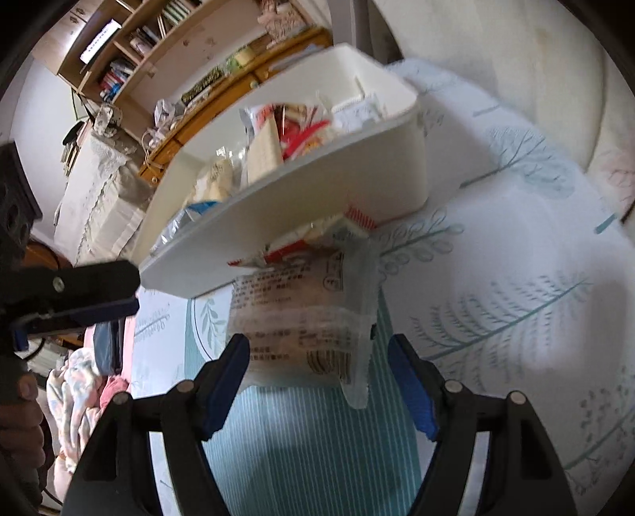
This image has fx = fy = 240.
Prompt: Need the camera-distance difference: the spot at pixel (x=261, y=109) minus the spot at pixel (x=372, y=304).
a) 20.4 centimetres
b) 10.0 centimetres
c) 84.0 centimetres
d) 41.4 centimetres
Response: b

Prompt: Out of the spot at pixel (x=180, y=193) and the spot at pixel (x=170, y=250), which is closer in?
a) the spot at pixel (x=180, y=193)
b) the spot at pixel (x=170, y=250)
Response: b

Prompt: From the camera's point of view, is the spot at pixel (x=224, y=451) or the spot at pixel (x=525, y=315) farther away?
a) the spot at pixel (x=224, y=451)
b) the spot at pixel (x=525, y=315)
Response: a

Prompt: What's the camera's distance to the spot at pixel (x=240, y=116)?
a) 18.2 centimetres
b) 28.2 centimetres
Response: b

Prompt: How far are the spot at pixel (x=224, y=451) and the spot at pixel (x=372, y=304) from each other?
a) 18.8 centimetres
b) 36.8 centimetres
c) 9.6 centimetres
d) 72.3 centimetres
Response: a

